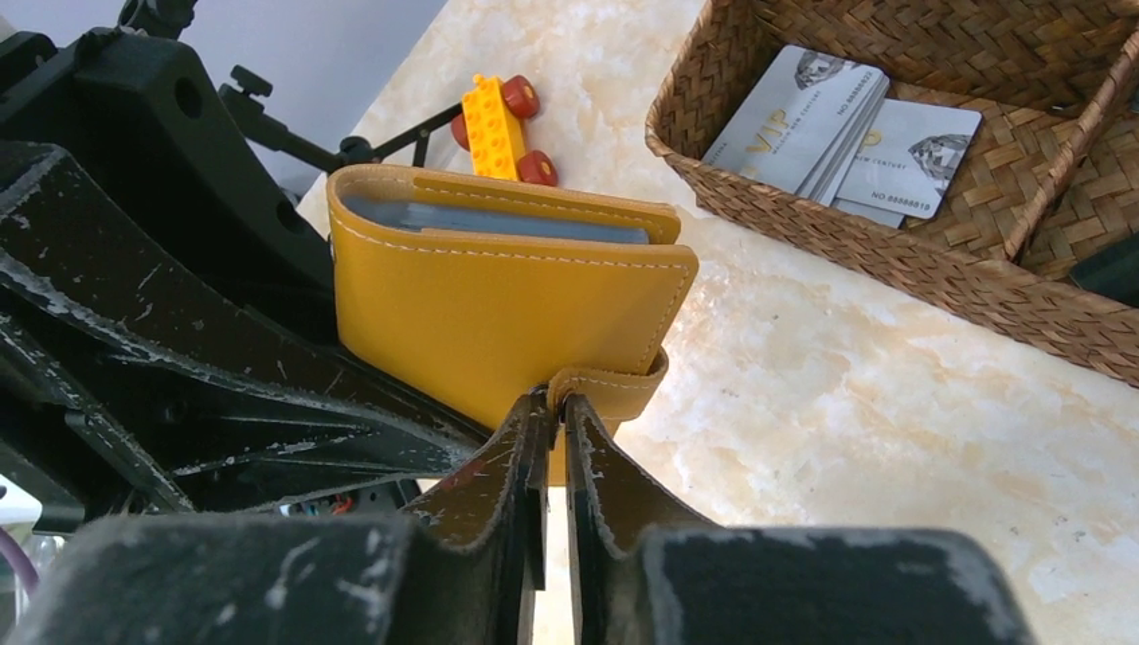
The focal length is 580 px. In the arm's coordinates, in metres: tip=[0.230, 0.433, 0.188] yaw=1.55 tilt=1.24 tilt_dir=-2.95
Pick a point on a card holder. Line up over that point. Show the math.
Card holder: at (488, 315)
Going straight down, the gripper lands at: (739, 456)
Offset right in the image ≈ 0.006 m (as if seen from straight overhead; perspective puts the point's pixel left of the landing spot)
Offset up in the image ≈ 0.014 m
Image right, in the arm's axes = (cos(yaw), sin(yaw)) = (cos(1.55), sin(1.55)) = (0.021, 1.000)
Image up, in the arm's axes = (-sin(yaw), cos(yaw)) = (-1.000, 0.021)
Move = offset right × image right + offset up × image up = 0.006 × (0.021, 1.000) + 0.014 × (-1.000, 0.021) = (-0.014, 0.006) m
New position = tip + move = (0.230, 0.433) + (-0.014, 0.006) = (0.216, 0.439) m
Length of the move = √((-0.014)² + 0.006²) = 0.015 m
Lined up before moving (within 0.02 m)? 0.015 < 0.02, so yes
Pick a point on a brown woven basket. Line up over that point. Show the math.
Brown woven basket: at (1026, 61)
Going straight down, the gripper lands at: (739, 456)
Offset right in the image ≈ 0.138 m
Offset up in the image ≈ 0.142 m
Image right, in the arm's axes = (cos(yaw), sin(yaw)) = (cos(1.55), sin(1.55)) = (0.021, 1.000)
Image up, in the arm's axes = (-sin(yaw), cos(yaw)) = (-1.000, 0.021)
Move = offset right × image right + offset up × image up = 0.138 × (0.021, 1.000) + 0.142 × (-1.000, 0.021) = (-0.139, 0.141) m
New position = tip + move = (0.230, 0.433) + (-0.139, 0.141) = (0.091, 0.574) m
Length of the move = √((-0.139)² + 0.141²) = 0.198 m
Lined up before moving (within 0.02 m)? 0.198 ≥ 0.02, so no
